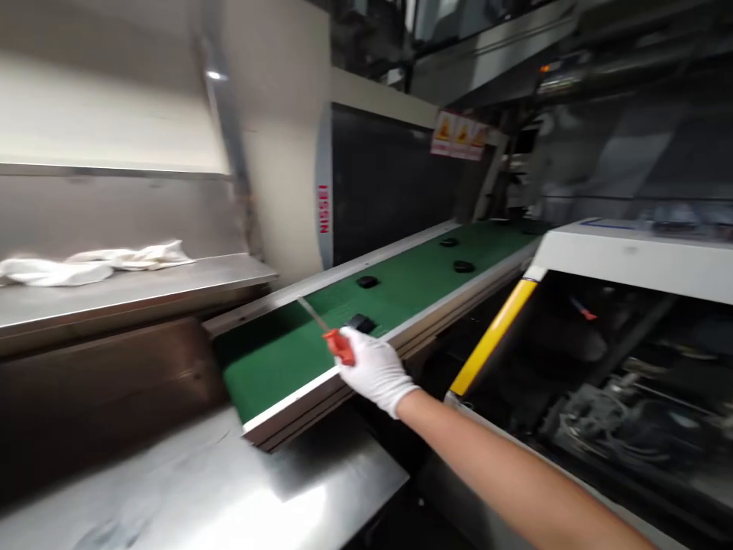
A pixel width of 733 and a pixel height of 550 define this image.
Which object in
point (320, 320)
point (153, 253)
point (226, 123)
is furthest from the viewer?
point (226, 123)

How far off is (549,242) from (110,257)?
880 mm

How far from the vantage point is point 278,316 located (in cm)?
70.5

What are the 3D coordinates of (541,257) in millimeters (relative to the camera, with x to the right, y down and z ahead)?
(382, -50, 538)

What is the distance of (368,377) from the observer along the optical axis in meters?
0.327

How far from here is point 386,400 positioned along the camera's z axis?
31.2 centimetres

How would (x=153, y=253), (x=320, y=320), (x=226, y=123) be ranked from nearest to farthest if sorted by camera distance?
(x=320, y=320) → (x=153, y=253) → (x=226, y=123)

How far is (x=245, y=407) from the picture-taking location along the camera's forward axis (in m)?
0.421

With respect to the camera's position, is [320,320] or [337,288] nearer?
[320,320]

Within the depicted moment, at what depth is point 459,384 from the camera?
1.843 feet

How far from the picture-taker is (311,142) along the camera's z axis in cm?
63.6

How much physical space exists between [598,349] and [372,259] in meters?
0.857

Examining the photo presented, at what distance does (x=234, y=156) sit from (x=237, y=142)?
40 mm

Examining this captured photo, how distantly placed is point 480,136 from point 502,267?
965 mm

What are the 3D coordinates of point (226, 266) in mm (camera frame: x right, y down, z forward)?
(-320, -27, 549)

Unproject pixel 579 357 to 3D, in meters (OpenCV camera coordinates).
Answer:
(0.726, 0.372, 0.838)

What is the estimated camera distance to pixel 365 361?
33.8 cm

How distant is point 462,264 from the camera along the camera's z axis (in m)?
0.695

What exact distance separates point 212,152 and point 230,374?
0.600 m

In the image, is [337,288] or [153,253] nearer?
[153,253]

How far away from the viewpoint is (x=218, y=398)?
0.620 metres

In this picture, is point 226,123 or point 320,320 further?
point 226,123

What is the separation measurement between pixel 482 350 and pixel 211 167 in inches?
30.92
